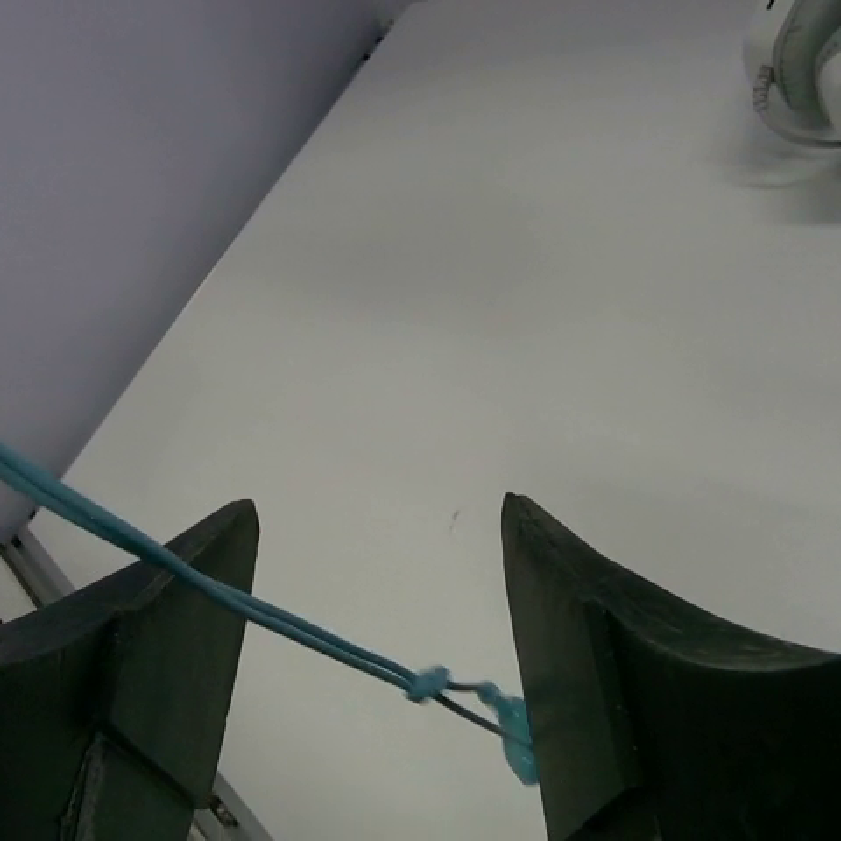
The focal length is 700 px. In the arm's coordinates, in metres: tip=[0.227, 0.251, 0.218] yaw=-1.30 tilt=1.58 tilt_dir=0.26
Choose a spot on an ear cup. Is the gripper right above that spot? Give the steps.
Ear cup: pixel (791, 53)
Where the gripper would land: (655, 741)
Gap right in the picture ~ 0.161 m
Gap up in the picture ~ 0.272 m
Picture right, in the arm's axes = (cos(yaw), sin(yaw)) = (cos(-1.30), sin(-1.30)) = (0.267, -0.964)
Picture up, in the arm's axes = (-sin(yaw), cos(yaw)) = (0.964, 0.267)
Move = gap right * picture right + gap up * picture up = 0.161 * (0.267, -0.964) + 0.272 * (0.964, 0.267) = (0.305, -0.083) m
Target = tip + move = (0.227, 0.251) + (0.305, -0.083) = (0.532, 0.168) m
Length of the move = sqrt(0.305**2 + (-0.083)**2) = 0.316 m
Lined up (within 0.02 m)? 0.316 >= 0.02, so no
